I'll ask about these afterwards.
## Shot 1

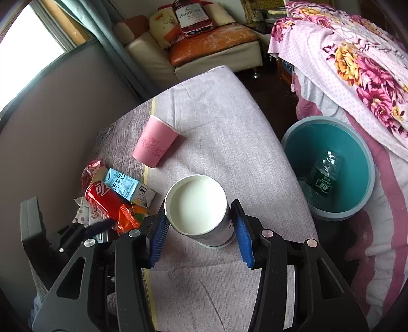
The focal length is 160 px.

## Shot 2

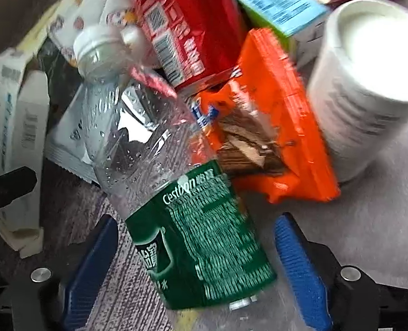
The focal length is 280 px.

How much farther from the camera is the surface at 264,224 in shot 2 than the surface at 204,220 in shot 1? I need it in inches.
3.1
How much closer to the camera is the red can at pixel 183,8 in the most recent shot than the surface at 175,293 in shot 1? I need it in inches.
1.3
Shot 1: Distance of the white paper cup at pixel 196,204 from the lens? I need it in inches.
3.9
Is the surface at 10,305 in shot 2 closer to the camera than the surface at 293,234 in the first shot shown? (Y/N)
Y
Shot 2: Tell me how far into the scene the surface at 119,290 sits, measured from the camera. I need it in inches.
7.1
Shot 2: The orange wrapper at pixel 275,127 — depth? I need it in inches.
4.7
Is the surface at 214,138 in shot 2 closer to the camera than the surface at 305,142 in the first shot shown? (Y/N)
Y
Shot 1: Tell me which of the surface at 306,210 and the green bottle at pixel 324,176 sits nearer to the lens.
surface at 306,210
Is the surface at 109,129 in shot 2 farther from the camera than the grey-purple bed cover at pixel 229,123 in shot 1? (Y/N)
N
